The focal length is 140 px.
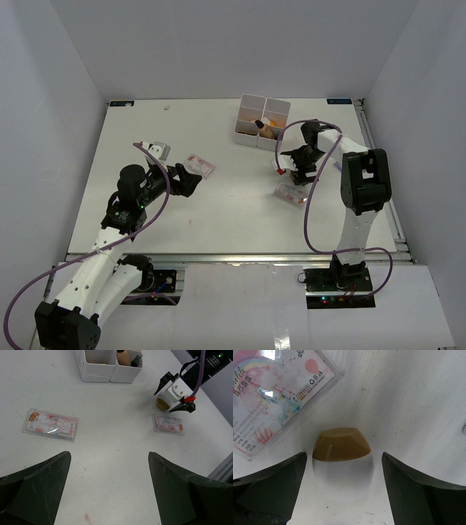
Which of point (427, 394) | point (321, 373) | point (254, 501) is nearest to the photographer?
point (254, 501)

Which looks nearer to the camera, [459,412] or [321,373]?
[321,373]

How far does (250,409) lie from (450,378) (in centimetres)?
16.9

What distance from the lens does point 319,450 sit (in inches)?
5.03

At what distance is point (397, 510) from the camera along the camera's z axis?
0.10 metres

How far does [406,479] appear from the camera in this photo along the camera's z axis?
87 millimetres

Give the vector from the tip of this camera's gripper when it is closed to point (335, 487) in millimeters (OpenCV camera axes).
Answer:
(-8, 34, 3)

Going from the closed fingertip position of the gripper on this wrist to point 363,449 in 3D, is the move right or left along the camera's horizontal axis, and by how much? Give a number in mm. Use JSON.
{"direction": "right", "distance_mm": 19}

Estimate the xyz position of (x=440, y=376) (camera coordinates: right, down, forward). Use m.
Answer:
(0.079, -0.055, 0.123)

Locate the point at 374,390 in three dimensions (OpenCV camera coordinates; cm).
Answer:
(2.1, -4.3, 12.3)

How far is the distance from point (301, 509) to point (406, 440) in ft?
0.56

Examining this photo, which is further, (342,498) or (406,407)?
(342,498)

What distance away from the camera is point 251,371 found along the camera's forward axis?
0.10 metres

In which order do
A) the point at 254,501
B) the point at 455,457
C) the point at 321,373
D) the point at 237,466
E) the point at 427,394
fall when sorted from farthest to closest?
the point at 455,457 → the point at 237,466 → the point at 427,394 → the point at 321,373 → the point at 254,501

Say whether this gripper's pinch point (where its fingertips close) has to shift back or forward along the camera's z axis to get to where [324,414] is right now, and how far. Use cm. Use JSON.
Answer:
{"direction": "back", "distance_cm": 1.9}

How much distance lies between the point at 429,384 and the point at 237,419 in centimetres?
16.3

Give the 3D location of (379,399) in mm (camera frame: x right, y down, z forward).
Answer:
(27, -36, 128)

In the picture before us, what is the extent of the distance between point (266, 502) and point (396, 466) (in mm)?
87

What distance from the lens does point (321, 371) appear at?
99 millimetres

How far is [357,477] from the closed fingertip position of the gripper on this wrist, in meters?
0.03

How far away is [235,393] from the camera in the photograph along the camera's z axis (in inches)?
3.96

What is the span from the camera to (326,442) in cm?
12.3

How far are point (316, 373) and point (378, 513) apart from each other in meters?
0.22

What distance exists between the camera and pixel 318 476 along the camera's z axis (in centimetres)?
15.0

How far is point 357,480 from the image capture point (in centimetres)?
15.2

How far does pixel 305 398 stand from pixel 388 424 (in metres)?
0.08

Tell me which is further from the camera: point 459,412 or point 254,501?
point 459,412
